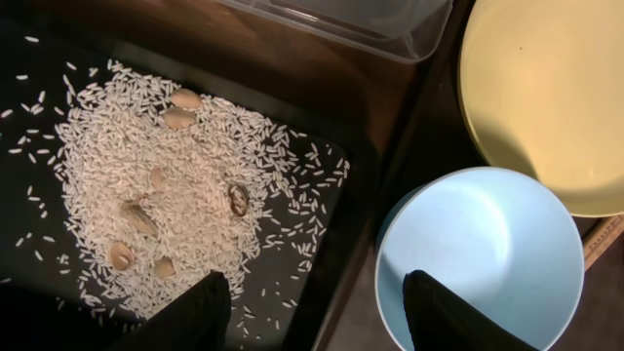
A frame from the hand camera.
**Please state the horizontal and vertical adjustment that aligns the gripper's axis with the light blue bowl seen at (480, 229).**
11.5cm to the right and 5.7cm down.

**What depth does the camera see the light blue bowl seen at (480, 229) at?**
21.8cm.

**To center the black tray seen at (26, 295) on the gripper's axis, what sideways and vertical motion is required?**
18.5cm to the left and 8.6cm down.

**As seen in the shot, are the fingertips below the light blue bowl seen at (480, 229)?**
Yes.

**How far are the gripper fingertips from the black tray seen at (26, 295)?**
21.7cm.

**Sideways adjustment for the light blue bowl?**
11.5cm to the right.

